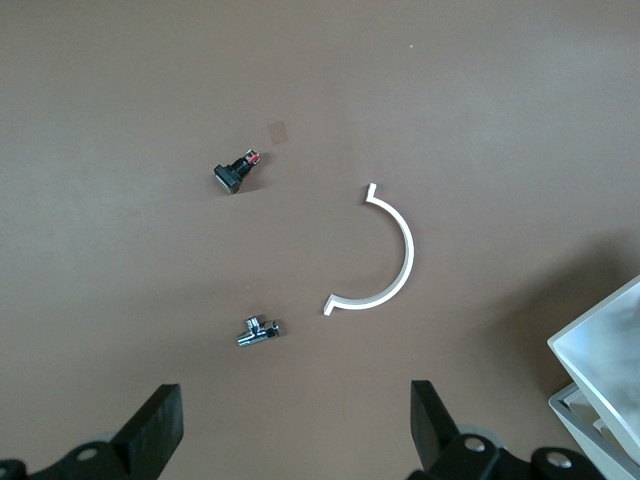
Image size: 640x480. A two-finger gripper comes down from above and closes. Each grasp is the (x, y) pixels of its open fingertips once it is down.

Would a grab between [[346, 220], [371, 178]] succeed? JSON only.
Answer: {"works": false, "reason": "slips"}

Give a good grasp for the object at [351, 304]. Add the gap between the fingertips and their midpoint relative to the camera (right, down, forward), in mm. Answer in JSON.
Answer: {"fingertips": [[394, 265], [415, 273]], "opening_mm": 32, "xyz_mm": [116, 36, 552]}

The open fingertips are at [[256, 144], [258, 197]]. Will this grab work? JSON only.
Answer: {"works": false, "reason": "slips"}

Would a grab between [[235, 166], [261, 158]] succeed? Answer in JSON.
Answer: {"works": false, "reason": "finger_hits_object"}

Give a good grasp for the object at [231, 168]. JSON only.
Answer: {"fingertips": [[225, 157], [246, 192]]}

